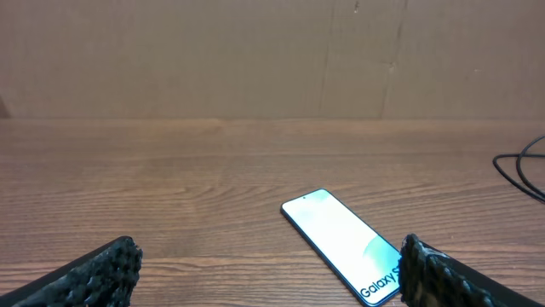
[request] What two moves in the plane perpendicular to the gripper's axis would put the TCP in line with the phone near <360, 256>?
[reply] right by 9.4 centimetres / down by 15.5 centimetres
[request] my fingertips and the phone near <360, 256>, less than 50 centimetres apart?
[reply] yes
